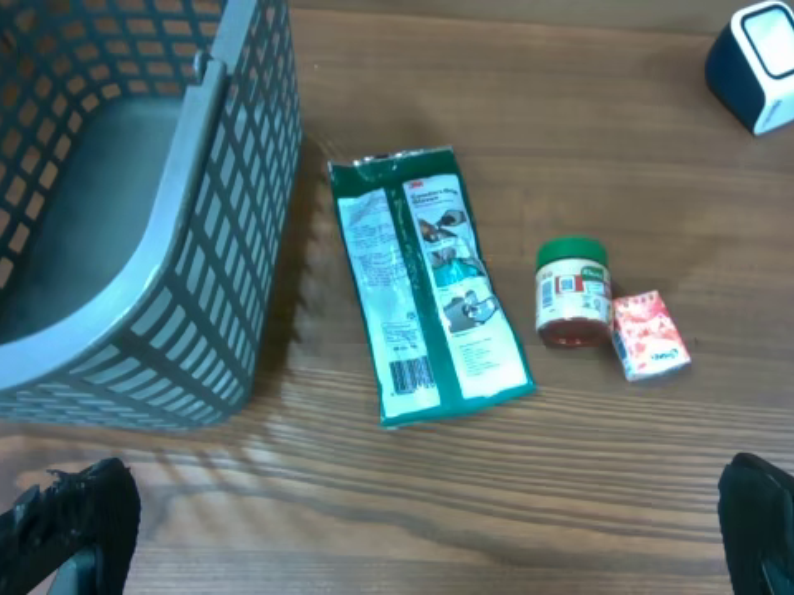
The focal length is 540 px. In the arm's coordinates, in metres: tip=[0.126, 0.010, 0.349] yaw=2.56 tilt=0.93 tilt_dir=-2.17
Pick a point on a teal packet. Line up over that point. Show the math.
Teal packet: pixel (445, 346)
Spot straight below the gripper: (427, 552)
Gap right in the image ≈ 0.013 m
Gap up in the image ≈ 0.169 m
Image right, in the arm's axes = (cos(yaw), sin(yaw)) = (cos(2.56), sin(2.56)) = (-0.836, 0.549)
Image up, in the arm's axes = (-sin(yaw), cos(yaw)) = (-0.549, -0.836)
Move = gap right · image right + gap up · image up = 0.013 · (-0.836, 0.549) + 0.169 · (-0.549, -0.836) = (-0.104, -0.134) m
Goal = tip + move = (0.126, 0.010) + (-0.104, -0.134) = (0.022, -0.124) m
Length of the move = √((-0.104)² + (-0.134)²) = 0.170 m
Lined up already (within 0.02 m)? 0.170 ≥ 0.02, so no
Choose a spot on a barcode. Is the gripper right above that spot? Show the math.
Barcode: pixel (412, 374)
Spot straight below the gripper: (427, 552)
Gap right in the image ≈ -0.015 m
Gap up in the image ≈ 0.142 m
Image right, in the arm's axes = (cos(yaw), sin(yaw)) = (cos(2.56), sin(2.56)) = (-0.836, 0.549)
Image up, in the arm's axes = (-sin(yaw), cos(yaw)) = (-0.549, -0.836)
Move = gap right · image right + gap up · image up = -0.015 · (-0.836, 0.549) + 0.142 · (-0.549, -0.836) = (-0.065, -0.127) m
Goal = tip + move = (0.126, 0.010) + (-0.065, -0.127) = (0.061, -0.117) m
Length of the move = √((-0.065)² + (-0.127)²) = 0.143 m
Lined up (within 0.02 m)? 0.143 ≥ 0.02, so no
